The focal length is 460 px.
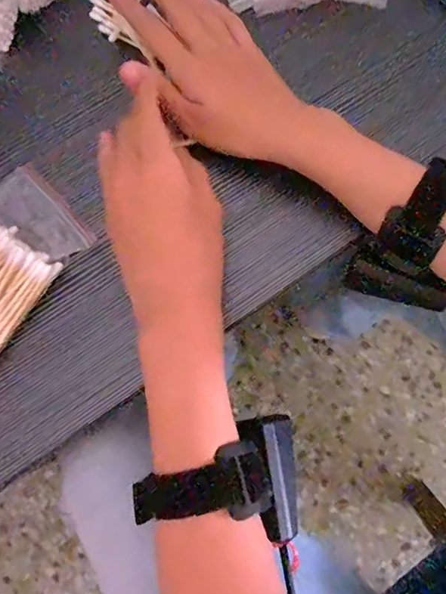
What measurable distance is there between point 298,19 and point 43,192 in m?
0.218

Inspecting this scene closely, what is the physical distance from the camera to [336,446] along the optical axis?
2.446ft

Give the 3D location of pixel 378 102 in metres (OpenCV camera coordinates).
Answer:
(0.113, -0.141, 0.321)

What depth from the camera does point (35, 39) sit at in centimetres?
34.3

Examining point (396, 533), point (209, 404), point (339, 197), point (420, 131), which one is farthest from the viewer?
point (396, 533)

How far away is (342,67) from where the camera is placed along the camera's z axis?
0.322m

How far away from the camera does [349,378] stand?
76.5 centimetres

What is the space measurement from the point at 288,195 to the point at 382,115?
97 mm

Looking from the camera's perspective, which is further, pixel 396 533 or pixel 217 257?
pixel 396 533

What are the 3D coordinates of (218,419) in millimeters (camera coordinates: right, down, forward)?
(-2, 65, 251)

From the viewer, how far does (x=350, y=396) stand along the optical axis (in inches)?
29.95

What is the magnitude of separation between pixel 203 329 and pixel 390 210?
0.428ft

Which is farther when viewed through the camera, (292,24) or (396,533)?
(396,533)

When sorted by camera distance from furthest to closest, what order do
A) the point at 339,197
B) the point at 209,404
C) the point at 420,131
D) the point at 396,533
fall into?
the point at 396,533
the point at 420,131
the point at 339,197
the point at 209,404

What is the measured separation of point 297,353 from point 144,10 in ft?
1.917

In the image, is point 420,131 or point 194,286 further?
point 420,131

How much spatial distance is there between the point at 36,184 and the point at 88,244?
0.178 ft

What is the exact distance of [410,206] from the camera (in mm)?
260

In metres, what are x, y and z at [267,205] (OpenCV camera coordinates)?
(0.030, -0.060, 0.300)

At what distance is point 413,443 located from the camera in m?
0.734

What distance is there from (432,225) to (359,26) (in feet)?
0.543

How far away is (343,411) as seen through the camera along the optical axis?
0.756m

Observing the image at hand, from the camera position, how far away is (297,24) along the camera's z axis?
32.1cm
